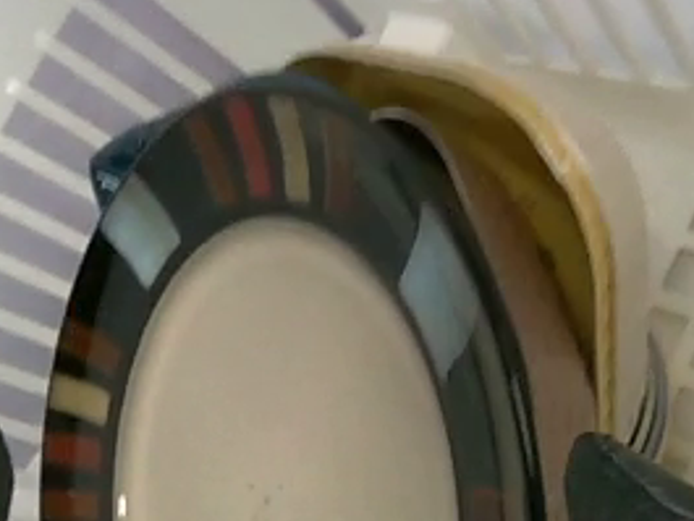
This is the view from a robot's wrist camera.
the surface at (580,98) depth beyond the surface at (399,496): 0.154 m.
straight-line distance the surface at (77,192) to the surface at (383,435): 0.234 m.
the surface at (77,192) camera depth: 0.427 m.
